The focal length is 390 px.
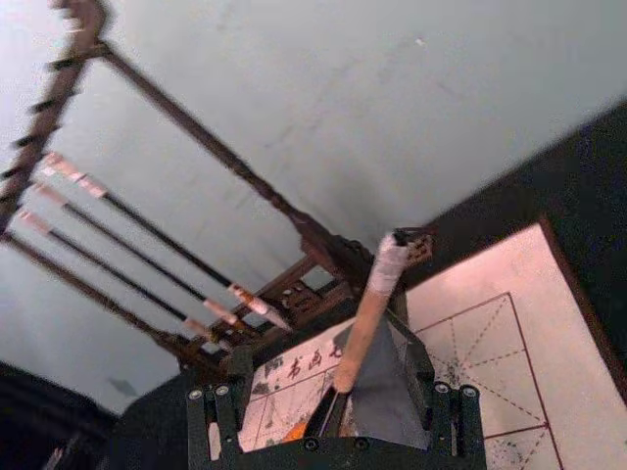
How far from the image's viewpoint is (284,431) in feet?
1.291

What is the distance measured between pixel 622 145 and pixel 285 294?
310 millimetres

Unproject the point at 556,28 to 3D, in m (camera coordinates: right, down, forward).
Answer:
(0.197, -0.166, 0.306)

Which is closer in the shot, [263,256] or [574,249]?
[574,249]

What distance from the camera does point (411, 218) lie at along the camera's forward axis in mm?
443

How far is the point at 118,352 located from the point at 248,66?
649mm

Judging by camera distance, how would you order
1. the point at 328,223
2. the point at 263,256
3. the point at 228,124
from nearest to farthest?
the point at 228,124 → the point at 328,223 → the point at 263,256

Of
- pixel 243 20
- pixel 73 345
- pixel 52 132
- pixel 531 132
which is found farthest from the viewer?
pixel 73 345

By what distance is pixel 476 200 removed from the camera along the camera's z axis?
396mm

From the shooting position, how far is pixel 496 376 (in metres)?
0.256

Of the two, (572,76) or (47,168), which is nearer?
(572,76)

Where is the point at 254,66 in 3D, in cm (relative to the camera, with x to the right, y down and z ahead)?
(-5.4, -16.0, 36.2)

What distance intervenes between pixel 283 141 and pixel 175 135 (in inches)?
4.82

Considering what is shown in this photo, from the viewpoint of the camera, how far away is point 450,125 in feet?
1.211

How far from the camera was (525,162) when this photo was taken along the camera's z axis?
1.229 feet

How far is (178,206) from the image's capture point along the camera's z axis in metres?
0.492

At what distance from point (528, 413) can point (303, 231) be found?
0.200 meters

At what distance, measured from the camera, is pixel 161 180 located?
0.470 metres

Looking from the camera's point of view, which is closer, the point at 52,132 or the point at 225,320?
the point at 52,132

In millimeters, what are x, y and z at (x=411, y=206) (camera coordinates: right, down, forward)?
(113, -33, 433)

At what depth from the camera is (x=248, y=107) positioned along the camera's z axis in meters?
0.389

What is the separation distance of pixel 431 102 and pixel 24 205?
1.809 ft

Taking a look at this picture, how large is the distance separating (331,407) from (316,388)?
15.6cm
